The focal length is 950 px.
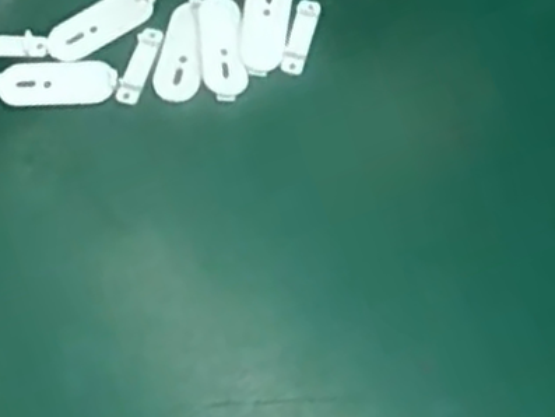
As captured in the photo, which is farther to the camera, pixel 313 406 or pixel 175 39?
pixel 175 39

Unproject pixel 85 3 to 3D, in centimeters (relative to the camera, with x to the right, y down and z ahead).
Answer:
(-8.4, -9.0, 41.6)

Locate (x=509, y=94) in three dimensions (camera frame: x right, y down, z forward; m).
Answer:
(0.097, -0.048, 0.391)

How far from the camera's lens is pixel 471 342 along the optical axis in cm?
35.8

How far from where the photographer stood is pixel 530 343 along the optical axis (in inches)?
14.08

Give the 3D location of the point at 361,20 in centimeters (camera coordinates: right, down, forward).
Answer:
(3.7, -8.3, 41.2)

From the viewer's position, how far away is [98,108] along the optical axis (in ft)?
1.31

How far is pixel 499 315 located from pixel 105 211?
15.8 centimetres

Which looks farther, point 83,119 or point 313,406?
point 83,119

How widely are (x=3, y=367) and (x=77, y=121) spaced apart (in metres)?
0.10

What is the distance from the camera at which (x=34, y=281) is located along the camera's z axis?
368 mm

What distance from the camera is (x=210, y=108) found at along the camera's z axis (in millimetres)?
396

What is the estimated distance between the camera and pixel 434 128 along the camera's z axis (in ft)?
1.27

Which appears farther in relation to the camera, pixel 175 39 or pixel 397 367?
pixel 175 39

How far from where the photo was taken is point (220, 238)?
0.38 metres

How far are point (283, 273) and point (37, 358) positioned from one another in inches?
3.82

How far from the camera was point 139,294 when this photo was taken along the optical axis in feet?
1.20

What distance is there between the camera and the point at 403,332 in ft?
1.18

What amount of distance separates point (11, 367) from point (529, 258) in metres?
0.20

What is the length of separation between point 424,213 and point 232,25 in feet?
0.38

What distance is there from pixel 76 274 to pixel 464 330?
15.0 cm
